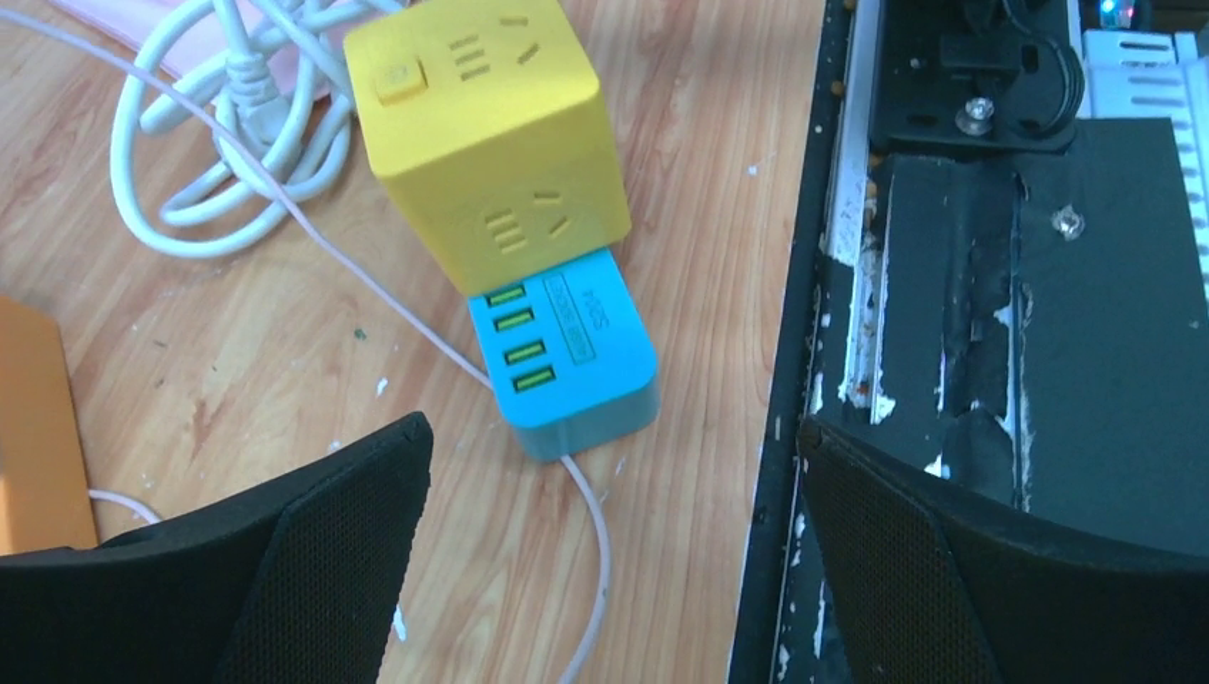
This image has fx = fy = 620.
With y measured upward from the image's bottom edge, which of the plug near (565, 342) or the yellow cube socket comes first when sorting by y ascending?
the plug
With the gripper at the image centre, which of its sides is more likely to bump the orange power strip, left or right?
left
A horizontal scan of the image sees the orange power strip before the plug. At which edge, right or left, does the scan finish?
right
